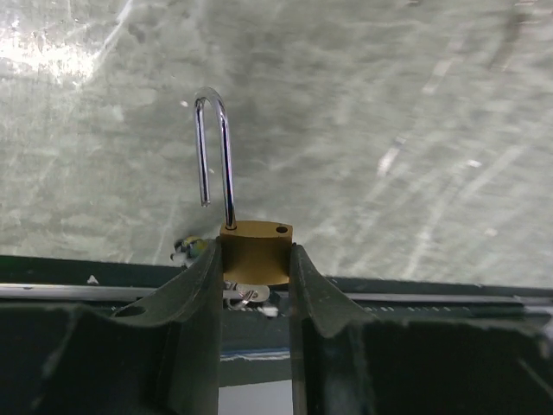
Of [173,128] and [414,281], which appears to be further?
[414,281]

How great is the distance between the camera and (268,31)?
17.4cm

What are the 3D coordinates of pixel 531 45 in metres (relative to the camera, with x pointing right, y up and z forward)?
(0.175, 0.112, 0.228)

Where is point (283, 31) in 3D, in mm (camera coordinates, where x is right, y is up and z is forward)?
(4, 93, 176)

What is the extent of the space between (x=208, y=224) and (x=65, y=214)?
0.086 m

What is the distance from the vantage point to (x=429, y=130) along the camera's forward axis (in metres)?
0.244

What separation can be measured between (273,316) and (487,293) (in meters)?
0.295

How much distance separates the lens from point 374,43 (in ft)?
0.639

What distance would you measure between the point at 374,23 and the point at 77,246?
223 millimetres

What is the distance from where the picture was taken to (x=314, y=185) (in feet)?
0.791

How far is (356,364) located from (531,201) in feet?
1.284

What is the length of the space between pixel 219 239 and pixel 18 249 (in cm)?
14.5

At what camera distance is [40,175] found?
0.595 feet

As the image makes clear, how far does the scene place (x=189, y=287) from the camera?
92 millimetres

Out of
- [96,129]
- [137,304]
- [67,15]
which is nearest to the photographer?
[137,304]

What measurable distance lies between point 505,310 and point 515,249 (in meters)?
0.142

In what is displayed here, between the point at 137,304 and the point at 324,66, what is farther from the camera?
the point at 324,66

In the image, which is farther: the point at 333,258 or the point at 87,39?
the point at 333,258

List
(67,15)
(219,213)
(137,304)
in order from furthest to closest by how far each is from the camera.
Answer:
(219,213) → (67,15) → (137,304)

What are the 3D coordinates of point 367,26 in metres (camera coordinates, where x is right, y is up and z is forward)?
(0.052, 0.102, 0.188)

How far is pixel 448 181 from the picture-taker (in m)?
0.282

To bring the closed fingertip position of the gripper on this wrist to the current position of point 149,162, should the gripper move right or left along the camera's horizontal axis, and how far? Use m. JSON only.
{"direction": "left", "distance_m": 0.067}

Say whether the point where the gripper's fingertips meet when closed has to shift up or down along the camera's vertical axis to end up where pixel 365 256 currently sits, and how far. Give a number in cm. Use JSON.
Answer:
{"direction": "down", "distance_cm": 2.5}

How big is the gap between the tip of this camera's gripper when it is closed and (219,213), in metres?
0.089

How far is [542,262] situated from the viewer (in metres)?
0.422

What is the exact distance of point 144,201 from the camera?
0.686 feet

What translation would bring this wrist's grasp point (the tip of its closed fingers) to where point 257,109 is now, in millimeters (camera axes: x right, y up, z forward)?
(-4, 76, 47)
